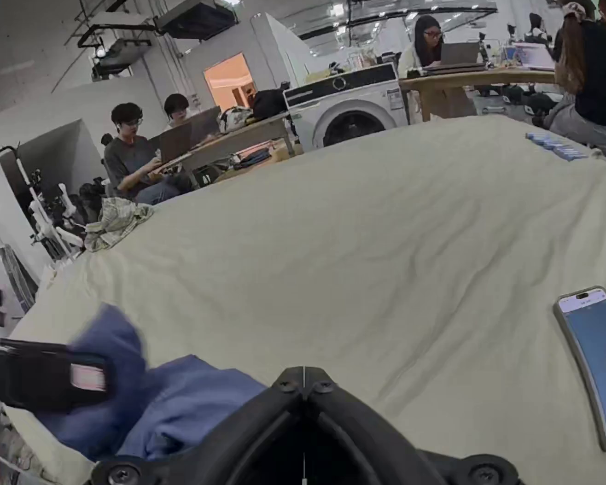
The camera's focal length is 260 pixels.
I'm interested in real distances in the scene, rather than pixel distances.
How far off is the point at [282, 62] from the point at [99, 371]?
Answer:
It comes to 6.51 meters.
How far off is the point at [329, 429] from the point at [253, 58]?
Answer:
It comes to 6.67 meters.
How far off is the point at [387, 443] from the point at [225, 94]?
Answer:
It comes to 6.95 meters.
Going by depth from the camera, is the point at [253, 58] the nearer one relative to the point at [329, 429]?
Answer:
no
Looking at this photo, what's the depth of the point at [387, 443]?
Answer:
Somewhere near 0.06 meters.
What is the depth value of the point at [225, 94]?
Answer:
The depth is 5.62 meters.
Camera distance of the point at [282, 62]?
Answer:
I'd estimate 5.10 meters.
